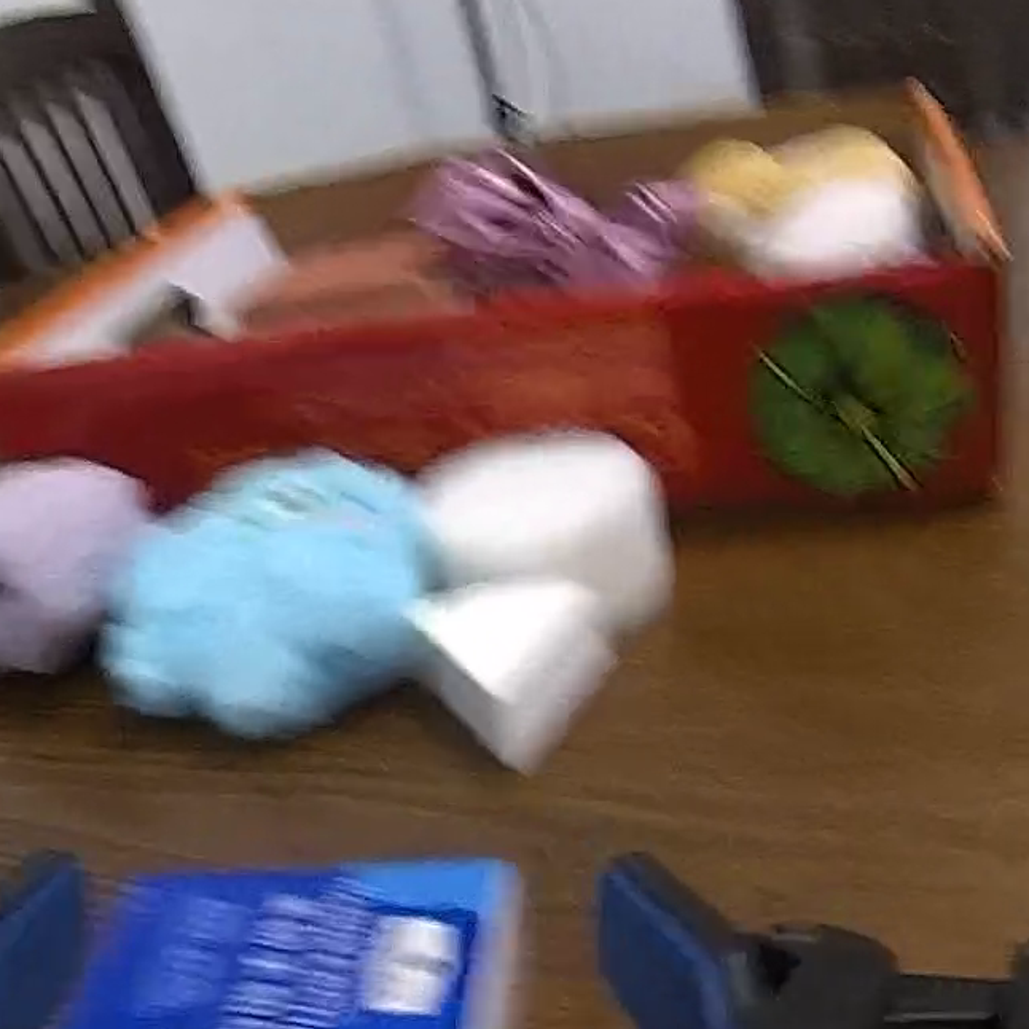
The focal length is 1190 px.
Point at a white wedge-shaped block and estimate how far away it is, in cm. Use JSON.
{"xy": [516, 666], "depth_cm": 24.8}
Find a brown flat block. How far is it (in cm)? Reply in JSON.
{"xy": [357, 284], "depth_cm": 48.5}
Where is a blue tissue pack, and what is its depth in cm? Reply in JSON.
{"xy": [285, 1017], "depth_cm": 15.1}
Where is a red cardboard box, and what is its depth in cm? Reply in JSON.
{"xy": [500, 387], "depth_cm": 31.3}
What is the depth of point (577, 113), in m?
1.888
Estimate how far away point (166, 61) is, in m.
1.357
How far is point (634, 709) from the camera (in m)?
0.255
